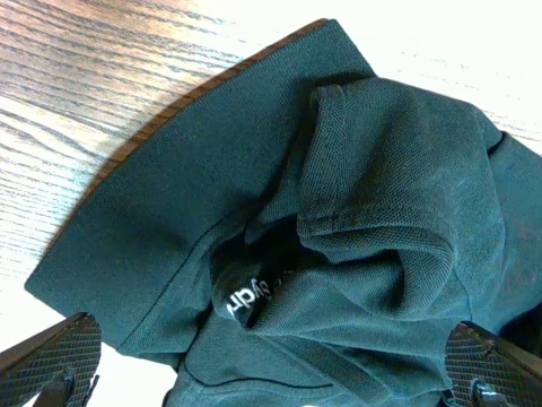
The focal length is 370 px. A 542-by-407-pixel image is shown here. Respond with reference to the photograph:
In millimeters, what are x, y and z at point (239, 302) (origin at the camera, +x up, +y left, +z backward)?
(-41, 13, -154)

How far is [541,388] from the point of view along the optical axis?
0.062 meters

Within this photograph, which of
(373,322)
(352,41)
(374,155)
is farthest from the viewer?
(373,322)

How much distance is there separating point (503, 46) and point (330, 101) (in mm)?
97

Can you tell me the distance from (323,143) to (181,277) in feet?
0.336

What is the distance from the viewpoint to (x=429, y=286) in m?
0.132

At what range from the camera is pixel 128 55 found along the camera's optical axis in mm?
147

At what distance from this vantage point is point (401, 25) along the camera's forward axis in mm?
152

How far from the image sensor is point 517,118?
0.177 meters

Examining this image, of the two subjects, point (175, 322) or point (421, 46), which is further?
point (175, 322)

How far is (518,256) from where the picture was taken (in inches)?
7.93

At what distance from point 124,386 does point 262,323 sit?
14.6 centimetres

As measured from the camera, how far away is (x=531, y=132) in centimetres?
18.2

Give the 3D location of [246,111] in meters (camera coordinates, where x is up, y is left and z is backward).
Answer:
(0.038, 0.010, -0.150)

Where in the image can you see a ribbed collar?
[365,170]

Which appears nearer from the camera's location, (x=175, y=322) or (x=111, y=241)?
(x=111, y=241)

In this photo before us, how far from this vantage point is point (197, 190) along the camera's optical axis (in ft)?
0.541

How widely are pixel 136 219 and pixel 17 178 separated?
5.7 cm

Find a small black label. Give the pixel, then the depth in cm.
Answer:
[248, 299], 15.5 cm
